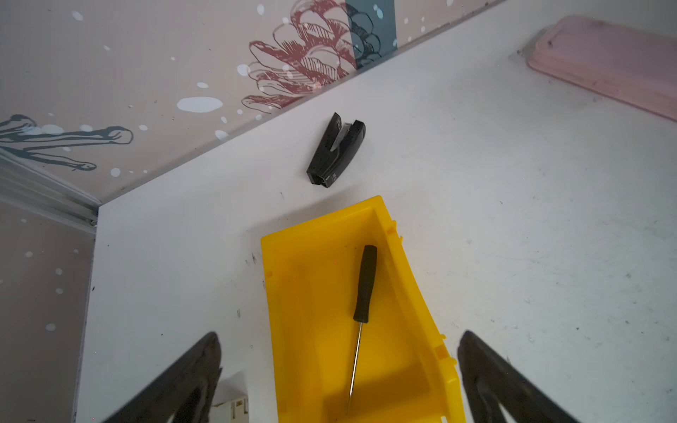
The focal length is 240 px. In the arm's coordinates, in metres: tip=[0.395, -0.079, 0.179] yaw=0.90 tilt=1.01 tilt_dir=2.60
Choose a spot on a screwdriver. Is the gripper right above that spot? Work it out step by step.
Screwdriver: at (367, 268)
Where the gripper would land: (367, 351)
Gap right in the picture ≈ 0.007 m
Gap up in the picture ≈ 0.070 m
Picture right, in the arm's axes = (cos(yaw), sin(yaw)) = (cos(0.90), sin(0.90)) = (0.622, 0.783)
Picture up, in the arm's axes = (-sin(yaw), cos(yaw)) = (-0.783, 0.622)
Move = gap right · picture right + gap up · picture up = 0.007 · (0.622, 0.783) + 0.070 · (-0.783, 0.622) = (-0.050, 0.049) m
Goal = tip + move = (0.395, -0.079) + (-0.050, 0.049) = (0.345, -0.030) m
Distance to move = √((-0.050)² + 0.049²) = 0.070 m
Lined up (within 0.02 m)? 0.070 ≥ 0.02, so no
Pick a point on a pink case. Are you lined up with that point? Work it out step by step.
Pink case: at (614, 65)
Where the gripper would land: (367, 351)
Gap right in the picture ≈ 0.325 m
Gap up in the picture ≈ 0.278 m
Picture right, in the arm's axes = (cos(yaw), sin(yaw)) = (cos(0.90), sin(0.90)) = (0.622, 0.783)
Picture up, in the arm's axes = (-sin(yaw), cos(yaw)) = (-0.783, 0.622)
Move = gap right · picture right + gap up · picture up = 0.325 · (0.622, 0.783) + 0.278 · (-0.783, 0.622) = (-0.016, 0.427) m
Goal = tip + move = (0.395, -0.079) + (-0.016, 0.427) = (0.379, 0.348) m
Distance to move = √((-0.016)² + 0.427²) = 0.427 m
Lined up (within 0.02 m)? 0.427 ≥ 0.02, so no
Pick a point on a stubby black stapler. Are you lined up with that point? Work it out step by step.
Stubby black stapler: at (342, 138)
Where the gripper would land: (367, 351)
Gap right in the picture ≈ -0.016 m
Gap up in the picture ≈ 0.242 m
Picture right, in the arm's axes = (cos(yaw), sin(yaw)) = (cos(0.90), sin(0.90)) = (0.622, 0.783)
Picture up, in the arm's axes = (-sin(yaw), cos(yaw)) = (-0.783, 0.622)
Move = gap right · picture right + gap up · picture up = -0.016 · (0.622, 0.783) + 0.242 · (-0.783, 0.622) = (-0.199, 0.138) m
Goal = tip + move = (0.395, -0.079) + (-0.199, 0.138) = (0.196, 0.059) m
Distance to move = √((-0.199)² + 0.138²) = 0.242 m
Lined up (within 0.02 m)? 0.242 ≥ 0.02, so no
